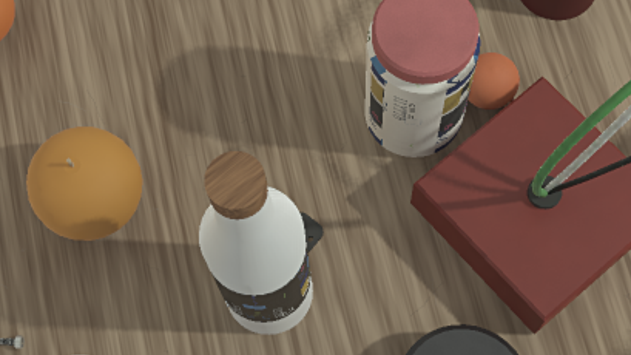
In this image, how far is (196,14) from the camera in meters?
0.821

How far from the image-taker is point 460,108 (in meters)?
0.722

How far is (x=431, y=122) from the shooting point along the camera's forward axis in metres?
0.713

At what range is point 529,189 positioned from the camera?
0.714m
